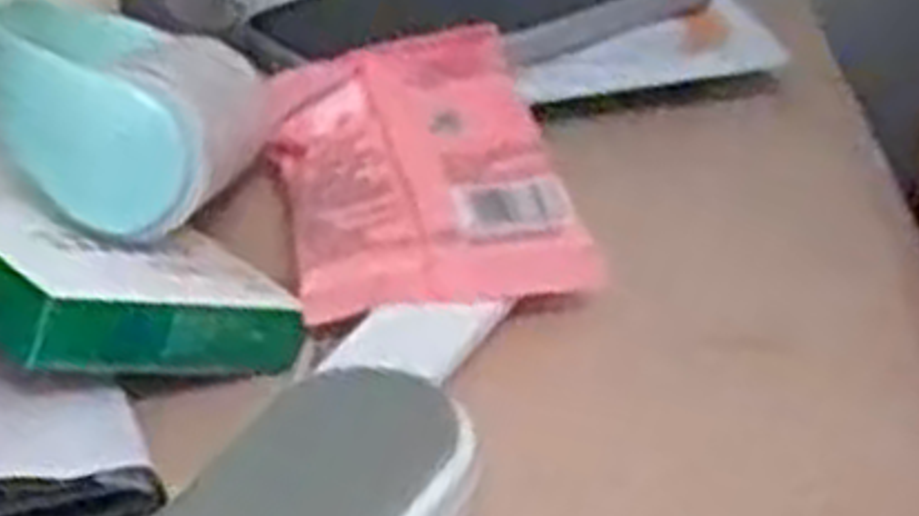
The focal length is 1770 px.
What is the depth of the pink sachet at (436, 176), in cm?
48.9
